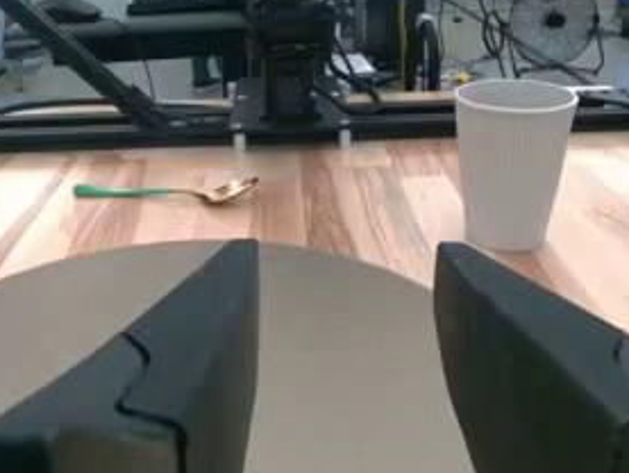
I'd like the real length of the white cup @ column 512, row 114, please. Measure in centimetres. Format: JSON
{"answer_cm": 12.2}

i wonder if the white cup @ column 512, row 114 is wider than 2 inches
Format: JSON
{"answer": true}

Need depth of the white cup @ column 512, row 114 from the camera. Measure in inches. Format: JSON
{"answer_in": 18.7}

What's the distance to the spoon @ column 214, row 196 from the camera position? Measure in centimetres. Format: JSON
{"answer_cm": 63.3}

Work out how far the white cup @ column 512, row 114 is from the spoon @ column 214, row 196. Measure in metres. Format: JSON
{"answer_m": 0.266}

